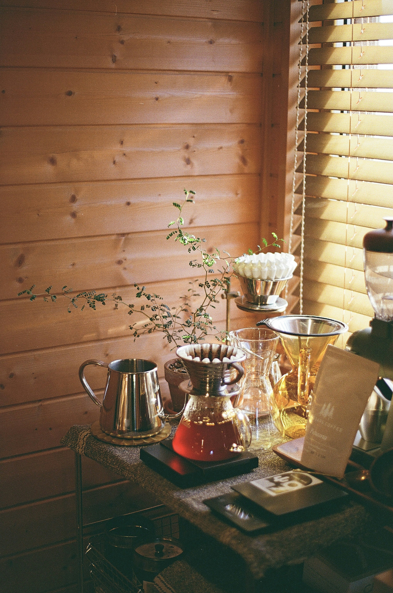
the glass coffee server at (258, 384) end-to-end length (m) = 0.2
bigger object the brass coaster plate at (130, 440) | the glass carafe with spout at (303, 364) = glass carafe with spout
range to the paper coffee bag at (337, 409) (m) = 1.4
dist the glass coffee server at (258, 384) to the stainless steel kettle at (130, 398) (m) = 0.2
